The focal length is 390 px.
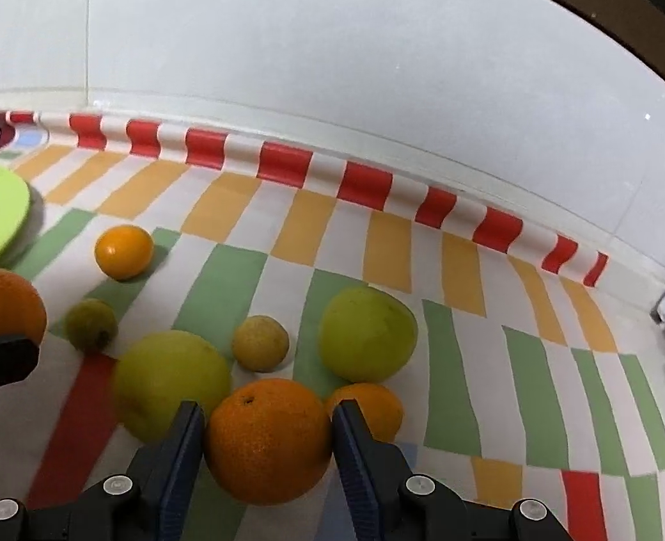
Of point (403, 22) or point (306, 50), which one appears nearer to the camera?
point (403, 22)

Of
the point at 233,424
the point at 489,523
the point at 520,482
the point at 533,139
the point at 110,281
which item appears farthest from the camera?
the point at 533,139

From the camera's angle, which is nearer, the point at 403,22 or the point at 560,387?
the point at 560,387

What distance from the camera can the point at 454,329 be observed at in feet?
0.858

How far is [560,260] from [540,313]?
0.310 feet

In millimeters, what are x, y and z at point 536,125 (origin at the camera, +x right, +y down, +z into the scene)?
(194, -137, 317)

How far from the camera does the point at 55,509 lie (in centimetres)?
5.8

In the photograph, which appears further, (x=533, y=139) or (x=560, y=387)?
(x=533, y=139)

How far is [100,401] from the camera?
0.503ft

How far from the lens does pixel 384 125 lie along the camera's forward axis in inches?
13.38

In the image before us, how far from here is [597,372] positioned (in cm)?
26.5

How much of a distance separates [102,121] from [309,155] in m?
0.209

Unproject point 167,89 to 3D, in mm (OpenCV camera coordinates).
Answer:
(-152, -181, 331)

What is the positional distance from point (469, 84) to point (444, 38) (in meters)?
0.045

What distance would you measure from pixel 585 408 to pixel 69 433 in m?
0.321

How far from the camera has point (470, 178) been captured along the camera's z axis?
356mm

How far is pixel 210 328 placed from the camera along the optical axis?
0.207m

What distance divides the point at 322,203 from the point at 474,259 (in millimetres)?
144

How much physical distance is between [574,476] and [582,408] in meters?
0.060

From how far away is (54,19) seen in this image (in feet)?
0.904

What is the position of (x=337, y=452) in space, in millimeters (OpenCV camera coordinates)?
(3, 51, 104)

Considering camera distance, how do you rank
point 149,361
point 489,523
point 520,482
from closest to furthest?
point 489,523, point 149,361, point 520,482

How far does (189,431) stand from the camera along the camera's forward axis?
9.6 centimetres
